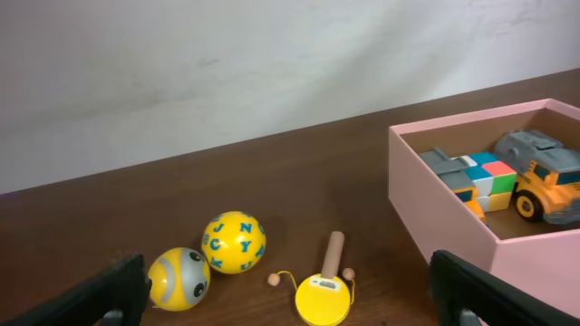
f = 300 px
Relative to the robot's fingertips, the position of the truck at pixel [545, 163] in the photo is higher.
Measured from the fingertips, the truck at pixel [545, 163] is 322 mm away.
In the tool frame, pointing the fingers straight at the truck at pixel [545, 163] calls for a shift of 253 mm to the right and 55 mm down.
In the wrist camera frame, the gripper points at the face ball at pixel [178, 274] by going down.
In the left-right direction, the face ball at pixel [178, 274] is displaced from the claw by 100 mm to the left.
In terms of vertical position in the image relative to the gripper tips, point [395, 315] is further down.
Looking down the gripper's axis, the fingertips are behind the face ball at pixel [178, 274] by 119 mm.
